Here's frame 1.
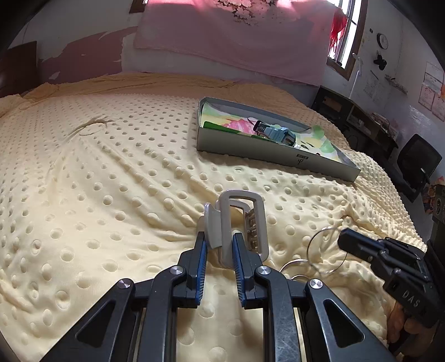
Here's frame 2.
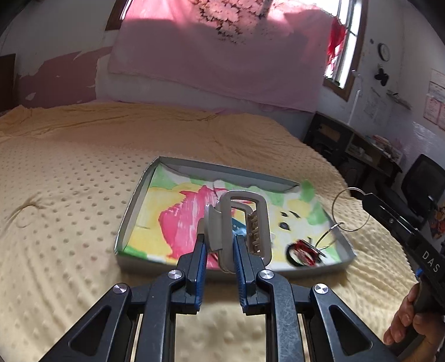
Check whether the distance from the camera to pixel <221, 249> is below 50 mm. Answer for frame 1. No.
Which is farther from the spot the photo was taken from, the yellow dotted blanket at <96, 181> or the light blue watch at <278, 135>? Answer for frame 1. The light blue watch, it's more distant.
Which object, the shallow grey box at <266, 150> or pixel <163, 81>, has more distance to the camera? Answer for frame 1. Farther: pixel <163, 81>
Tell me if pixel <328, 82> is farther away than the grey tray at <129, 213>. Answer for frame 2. Yes.
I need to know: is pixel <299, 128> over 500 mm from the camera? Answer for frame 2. Yes.
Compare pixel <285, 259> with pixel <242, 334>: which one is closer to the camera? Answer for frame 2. Pixel <242, 334> is nearer the lens.
